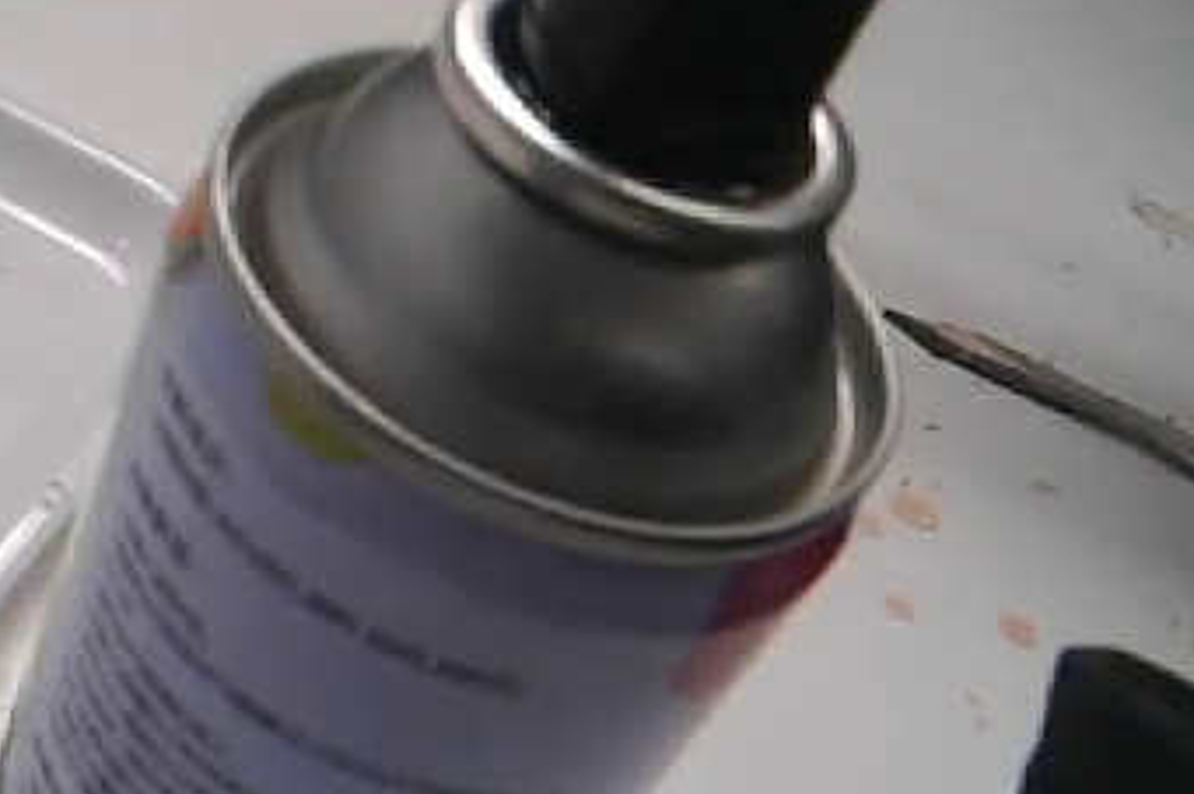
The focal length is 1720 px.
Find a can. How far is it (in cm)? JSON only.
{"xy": [418, 708], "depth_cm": 12.5}
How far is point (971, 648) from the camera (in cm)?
31.8
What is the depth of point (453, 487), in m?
0.113
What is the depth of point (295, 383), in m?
0.117
